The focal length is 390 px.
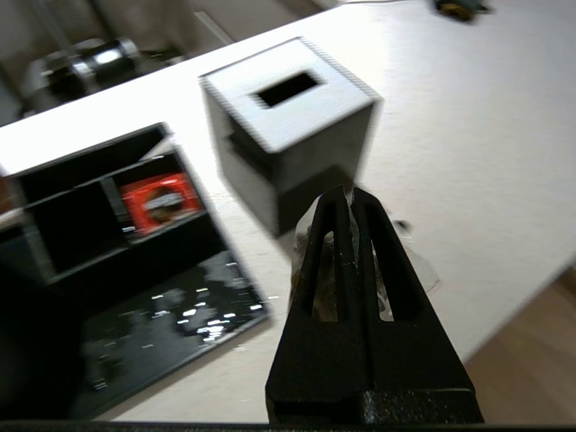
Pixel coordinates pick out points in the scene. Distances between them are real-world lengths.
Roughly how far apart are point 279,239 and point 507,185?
12.77 inches

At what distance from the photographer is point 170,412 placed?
0.371 metres

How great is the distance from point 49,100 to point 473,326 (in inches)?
62.66

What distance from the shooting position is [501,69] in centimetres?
65.2

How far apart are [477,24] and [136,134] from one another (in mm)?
659

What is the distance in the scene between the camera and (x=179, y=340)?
0.402 metres

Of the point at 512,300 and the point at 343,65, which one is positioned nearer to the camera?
the point at 512,300

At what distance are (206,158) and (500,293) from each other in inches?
16.02

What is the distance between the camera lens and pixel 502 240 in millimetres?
472

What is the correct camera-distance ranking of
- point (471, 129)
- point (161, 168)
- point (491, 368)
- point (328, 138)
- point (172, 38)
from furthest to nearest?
point (172, 38) > point (491, 368) > point (471, 129) > point (161, 168) > point (328, 138)

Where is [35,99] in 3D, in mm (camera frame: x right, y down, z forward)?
(-898, -416, 1451)

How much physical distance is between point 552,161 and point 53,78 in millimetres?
1625

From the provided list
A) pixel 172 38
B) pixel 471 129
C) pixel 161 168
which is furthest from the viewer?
pixel 172 38

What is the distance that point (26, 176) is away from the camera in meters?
0.406

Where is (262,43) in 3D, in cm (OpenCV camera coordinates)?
(-4.3, -29.9, 68.3)

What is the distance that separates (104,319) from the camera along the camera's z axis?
0.413 metres

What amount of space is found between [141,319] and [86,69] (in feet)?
3.657

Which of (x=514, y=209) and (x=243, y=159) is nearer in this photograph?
(x=243, y=159)

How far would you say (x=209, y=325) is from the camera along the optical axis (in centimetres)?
41.0

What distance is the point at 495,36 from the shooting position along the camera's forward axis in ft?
2.309

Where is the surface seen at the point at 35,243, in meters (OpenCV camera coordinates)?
(-0.239, 0.026, 0.385)

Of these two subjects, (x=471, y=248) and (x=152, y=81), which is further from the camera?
(x=152, y=81)

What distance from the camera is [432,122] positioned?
581mm
